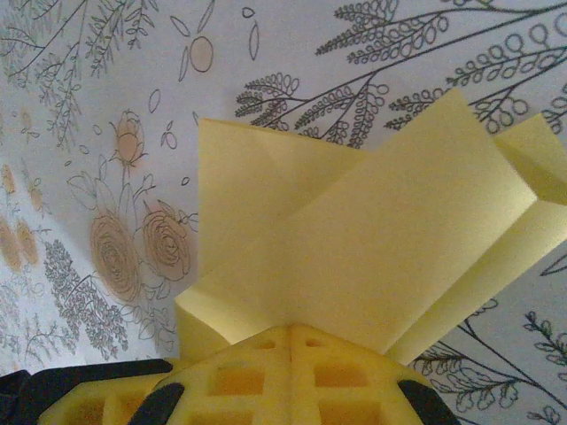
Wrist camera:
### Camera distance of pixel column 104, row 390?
96 millimetres

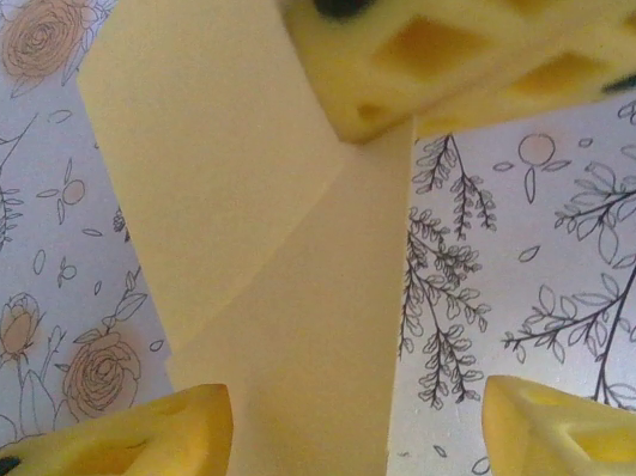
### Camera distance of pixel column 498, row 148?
120 millimetres

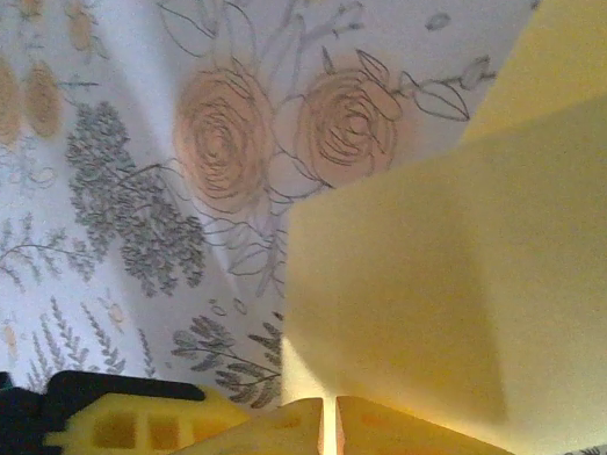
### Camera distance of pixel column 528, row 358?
80 millimetres

